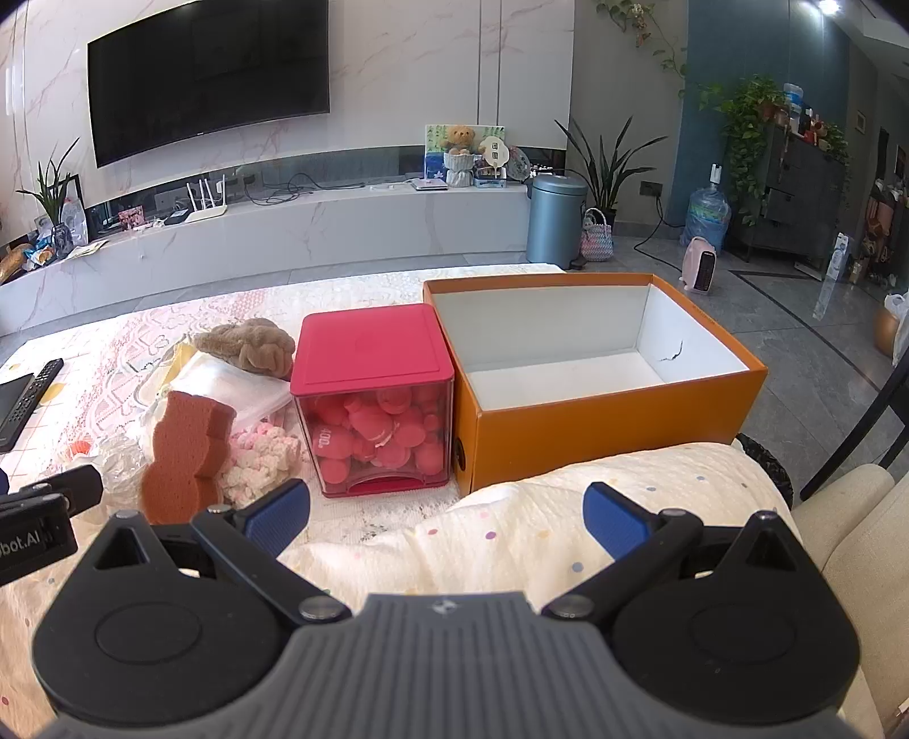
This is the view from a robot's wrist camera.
The true length of the pink box seen at 374,373, not its pixel size, is 16.0 centimeters.
The width of the pink box seen at 374,373 is 11.3 centimeters.
Of the orange box seen at 572,368 and the pink box seen at 374,373, the one in front from the camera's view is the pink box.
